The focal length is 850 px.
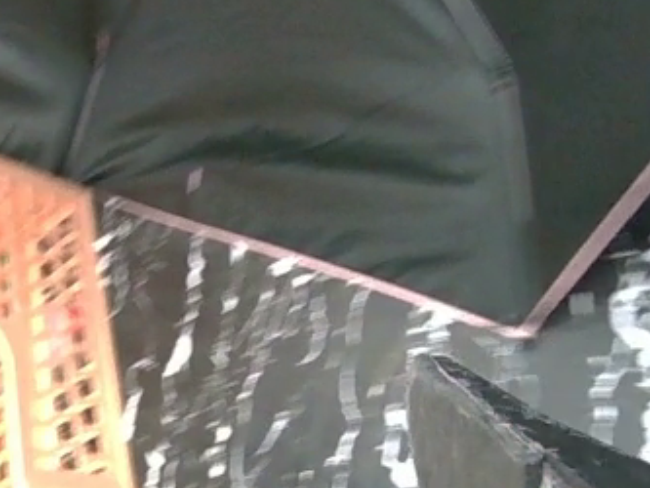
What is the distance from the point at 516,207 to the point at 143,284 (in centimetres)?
28.1

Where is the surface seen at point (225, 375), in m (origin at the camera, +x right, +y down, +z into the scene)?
(-0.063, 0.083, 0.526)

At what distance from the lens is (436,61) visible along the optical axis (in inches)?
18.94

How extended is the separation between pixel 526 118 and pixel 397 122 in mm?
77

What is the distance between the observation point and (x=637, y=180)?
0.324 m

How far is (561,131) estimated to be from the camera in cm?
40.6

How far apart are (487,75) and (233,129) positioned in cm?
18.4

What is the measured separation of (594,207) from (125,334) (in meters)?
0.357

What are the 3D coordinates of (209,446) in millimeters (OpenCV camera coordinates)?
(-72, 126, 520)

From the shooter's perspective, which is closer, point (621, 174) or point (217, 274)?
point (621, 174)

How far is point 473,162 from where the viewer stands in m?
0.459

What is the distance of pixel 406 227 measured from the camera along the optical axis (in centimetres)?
47.5

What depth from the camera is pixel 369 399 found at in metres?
0.458

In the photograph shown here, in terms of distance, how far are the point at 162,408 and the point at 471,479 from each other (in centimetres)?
46.1

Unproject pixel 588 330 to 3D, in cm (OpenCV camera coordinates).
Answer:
(11.7, 4.0, 39.9)

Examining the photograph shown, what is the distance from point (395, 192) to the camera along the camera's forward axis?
1.593 ft

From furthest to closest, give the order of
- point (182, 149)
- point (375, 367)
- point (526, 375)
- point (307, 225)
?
point (182, 149), point (307, 225), point (375, 367), point (526, 375)

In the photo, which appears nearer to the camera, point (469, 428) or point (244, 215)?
point (469, 428)

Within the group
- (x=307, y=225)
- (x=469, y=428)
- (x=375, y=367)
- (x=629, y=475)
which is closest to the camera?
(x=629, y=475)

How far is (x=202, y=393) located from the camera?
535mm

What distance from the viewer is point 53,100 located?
674 millimetres

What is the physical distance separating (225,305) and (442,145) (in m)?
0.171

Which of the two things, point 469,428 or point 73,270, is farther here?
point 73,270
